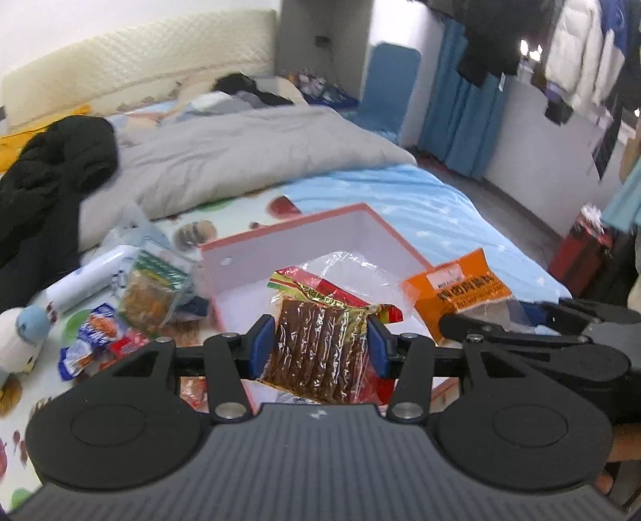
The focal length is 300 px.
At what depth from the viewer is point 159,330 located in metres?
0.40

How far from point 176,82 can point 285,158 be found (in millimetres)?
1274

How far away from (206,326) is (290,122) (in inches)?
30.74

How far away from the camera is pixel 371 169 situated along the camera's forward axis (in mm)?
864

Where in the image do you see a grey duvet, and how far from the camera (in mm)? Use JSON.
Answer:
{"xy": [240, 160], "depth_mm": 743}

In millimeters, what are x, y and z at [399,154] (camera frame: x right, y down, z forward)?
(255, -312, 904)

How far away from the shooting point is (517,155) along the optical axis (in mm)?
1780

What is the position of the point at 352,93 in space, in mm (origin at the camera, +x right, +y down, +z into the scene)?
(217, -1048, 1791)

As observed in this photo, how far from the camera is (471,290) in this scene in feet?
0.68

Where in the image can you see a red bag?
(585, 253)

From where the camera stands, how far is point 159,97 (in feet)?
4.73

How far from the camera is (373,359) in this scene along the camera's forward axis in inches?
4.79

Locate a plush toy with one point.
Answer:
[20,337]

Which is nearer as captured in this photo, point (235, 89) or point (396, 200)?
point (396, 200)

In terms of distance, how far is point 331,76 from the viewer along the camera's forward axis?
1.87 m

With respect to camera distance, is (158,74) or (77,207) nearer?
(77,207)

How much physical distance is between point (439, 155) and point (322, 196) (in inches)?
73.57

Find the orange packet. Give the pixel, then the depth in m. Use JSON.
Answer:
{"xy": [457, 289], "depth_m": 0.210}

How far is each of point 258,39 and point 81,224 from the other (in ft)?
5.39

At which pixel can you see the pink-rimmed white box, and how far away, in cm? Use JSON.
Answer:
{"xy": [281, 241], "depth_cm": 50.7}

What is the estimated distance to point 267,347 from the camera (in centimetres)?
12.4

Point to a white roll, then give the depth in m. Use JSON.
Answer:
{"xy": [92, 273], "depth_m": 0.446}

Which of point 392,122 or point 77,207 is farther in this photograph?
point 392,122
